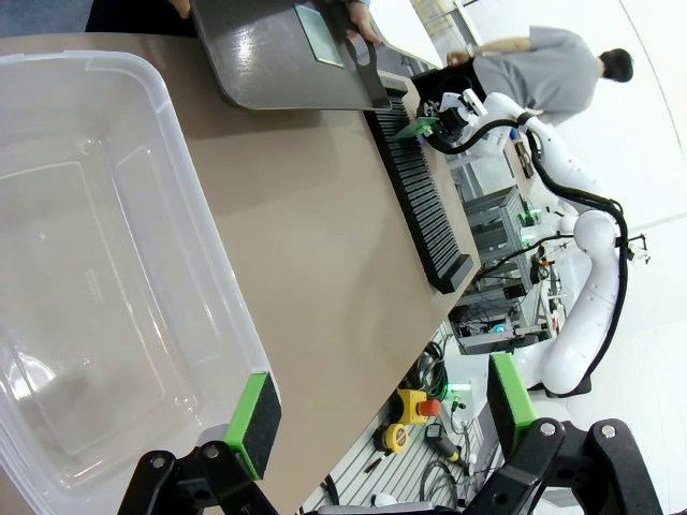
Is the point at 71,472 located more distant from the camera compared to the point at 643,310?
No.
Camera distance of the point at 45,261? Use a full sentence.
The point at 45,261 sits 25.5 centimeters from the camera.
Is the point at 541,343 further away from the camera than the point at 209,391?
Yes.
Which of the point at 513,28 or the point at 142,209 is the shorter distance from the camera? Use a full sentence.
Comparing the point at 513,28 with the point at 142,209, the nearer to the camera is the point at 142,209.
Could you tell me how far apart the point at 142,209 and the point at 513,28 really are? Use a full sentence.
The estimated distance from the point at 513,28 to the point at 142,209 is 366.6 centimeters.
